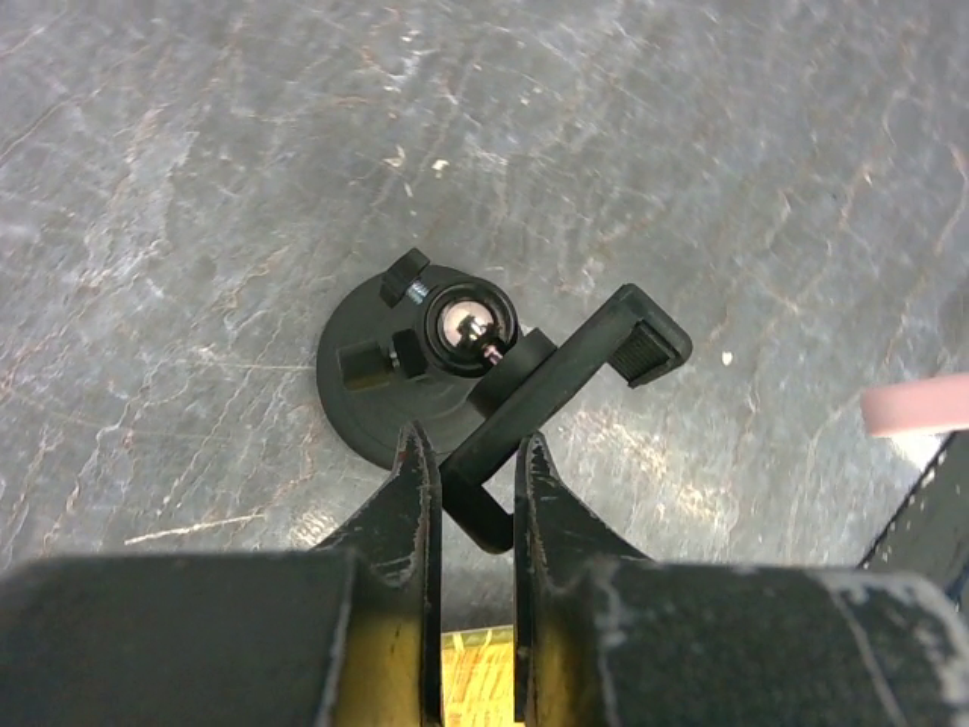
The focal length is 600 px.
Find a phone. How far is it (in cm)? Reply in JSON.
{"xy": [916, 411], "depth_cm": 13.5}
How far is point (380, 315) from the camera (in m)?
0.311
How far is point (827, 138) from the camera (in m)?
0.379
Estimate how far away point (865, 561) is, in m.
0.366
